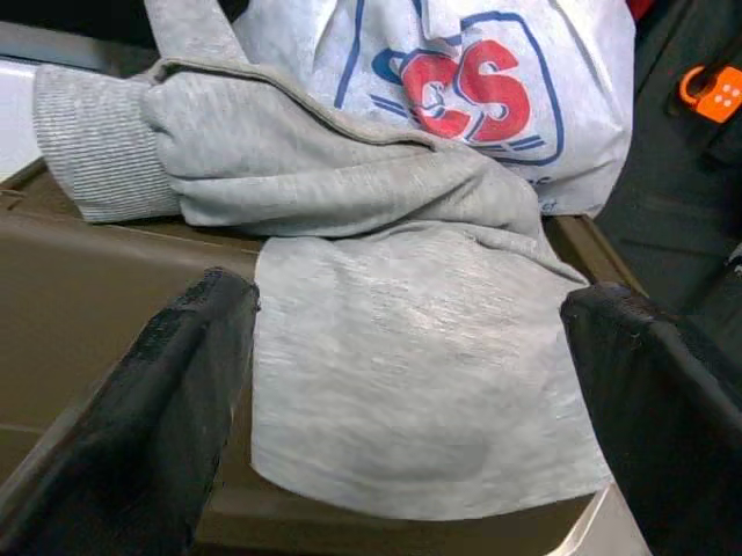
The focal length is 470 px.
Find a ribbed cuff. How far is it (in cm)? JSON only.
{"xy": [99, 144], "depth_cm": 20.3}
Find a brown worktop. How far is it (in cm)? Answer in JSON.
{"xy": [106, 291], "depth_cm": 22.8}
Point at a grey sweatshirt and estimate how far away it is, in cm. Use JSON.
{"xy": [383, 349], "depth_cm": 22.2}
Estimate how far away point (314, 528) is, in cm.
29.3
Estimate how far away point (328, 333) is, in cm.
22.7
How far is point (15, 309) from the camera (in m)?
0.229
